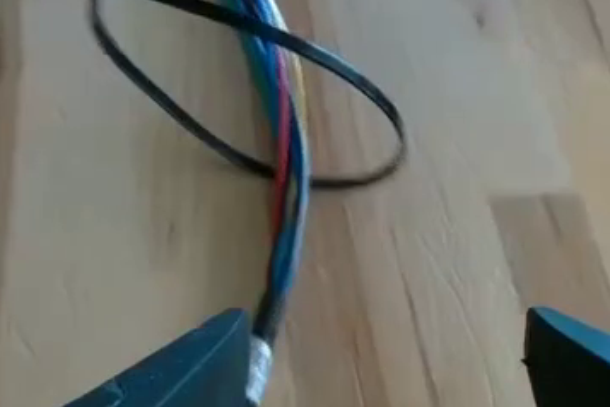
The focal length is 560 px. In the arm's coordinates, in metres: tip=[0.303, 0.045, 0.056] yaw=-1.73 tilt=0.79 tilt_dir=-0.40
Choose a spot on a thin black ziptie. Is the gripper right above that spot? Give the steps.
Thin black ziptie: pixel (192, 123)
Spot straight below the gripper: (322, 385)
Gap right in the picture ≈ -0.048 m
Gap up in the picture ≈ 0.087 m
Picture right, in the arm's axes = (cos(yaw), sin(yaw)) = (cos(-1.73), sin(-1.73)) = (-0.159, -0.987)
Picture up, in the arm's axes = (-sin(yaw), cos(yaw)) = (0.987, -0.159)
Move = gap right · picture right + gap up · picture up = -0.048 · (-0.159, -0.987) + 0.087 · (0.987, -0.159) = (0.094, 0.034) m
Target = tip + move = (0.303, 0.045) + (0.094, 0.034) = (0.397, 0.079) m
Length of the move = √(0.094² + 0.034²) = 0.100 m
Lined up (within 0.02 m)? 0.100 ≥ 0.02, so no
